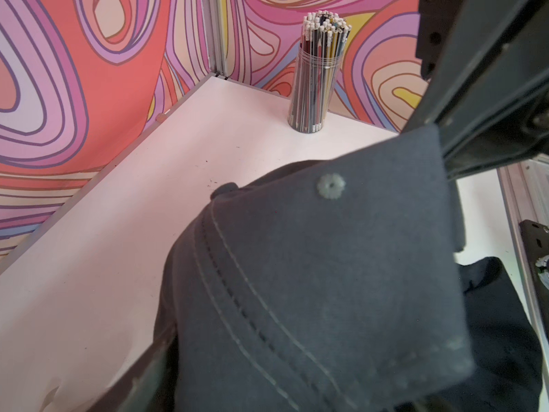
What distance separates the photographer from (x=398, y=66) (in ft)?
1.69

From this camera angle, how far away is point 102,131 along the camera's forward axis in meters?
0.42

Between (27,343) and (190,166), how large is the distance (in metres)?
0.32

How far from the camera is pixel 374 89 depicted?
0.57 meters

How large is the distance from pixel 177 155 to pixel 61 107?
7.18 inches

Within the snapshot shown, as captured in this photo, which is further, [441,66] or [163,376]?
[441,66]

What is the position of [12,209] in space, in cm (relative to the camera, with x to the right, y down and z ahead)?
(-39.2, 0.5, 33.0)

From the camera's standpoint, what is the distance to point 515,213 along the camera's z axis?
44.3 cm

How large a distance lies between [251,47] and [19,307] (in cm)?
66.4

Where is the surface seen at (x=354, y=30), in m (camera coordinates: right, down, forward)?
(0.172, -0.354, 0.495)

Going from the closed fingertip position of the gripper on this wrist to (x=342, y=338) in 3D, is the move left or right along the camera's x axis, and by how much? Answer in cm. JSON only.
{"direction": "right", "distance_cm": 1.9}

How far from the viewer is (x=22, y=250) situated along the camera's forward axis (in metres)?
0.33

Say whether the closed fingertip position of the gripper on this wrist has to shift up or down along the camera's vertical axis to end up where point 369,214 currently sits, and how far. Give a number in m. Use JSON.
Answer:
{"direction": "up", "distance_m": 0.047}

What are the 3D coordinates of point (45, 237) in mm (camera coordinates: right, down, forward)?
(-352, 45, 342)

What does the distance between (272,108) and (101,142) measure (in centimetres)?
37.0

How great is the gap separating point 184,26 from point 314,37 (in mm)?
335

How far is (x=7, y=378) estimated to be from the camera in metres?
0.25

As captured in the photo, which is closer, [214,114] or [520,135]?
[520,135]

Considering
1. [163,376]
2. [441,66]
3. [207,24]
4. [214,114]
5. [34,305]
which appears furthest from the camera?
[207,24]

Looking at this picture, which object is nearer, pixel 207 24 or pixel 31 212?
pixel 31 212

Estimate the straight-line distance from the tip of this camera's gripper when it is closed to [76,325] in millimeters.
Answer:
325

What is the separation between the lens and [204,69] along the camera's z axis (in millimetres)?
634

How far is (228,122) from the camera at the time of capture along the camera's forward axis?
0.52 m

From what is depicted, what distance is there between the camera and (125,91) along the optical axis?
17.16 inches

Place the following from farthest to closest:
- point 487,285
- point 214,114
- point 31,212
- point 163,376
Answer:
1. point 214,114
2. point 31,212
3. point 487,285
4. point 163,376

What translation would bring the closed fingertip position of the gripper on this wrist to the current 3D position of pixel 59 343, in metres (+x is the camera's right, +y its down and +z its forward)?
(-0.258, 0.108, 0.177)

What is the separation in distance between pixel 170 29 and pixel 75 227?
423 millimetres
